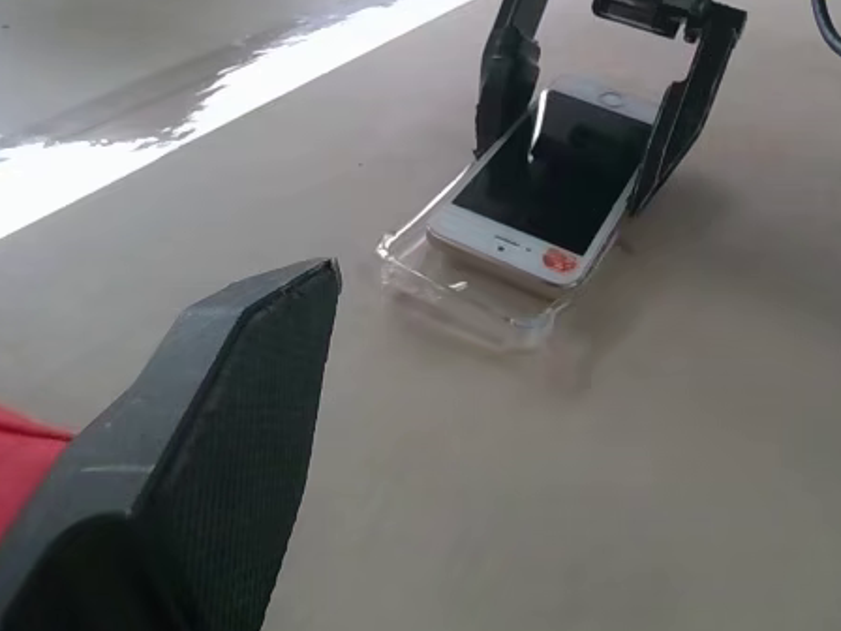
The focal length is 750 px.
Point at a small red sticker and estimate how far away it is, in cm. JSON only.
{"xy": [562, 261], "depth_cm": 23.9}
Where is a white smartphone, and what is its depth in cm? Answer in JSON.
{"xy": [537, 211], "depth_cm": 25.6}
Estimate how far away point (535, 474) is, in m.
0.183
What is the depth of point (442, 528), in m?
0.169
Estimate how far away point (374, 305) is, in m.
0.225
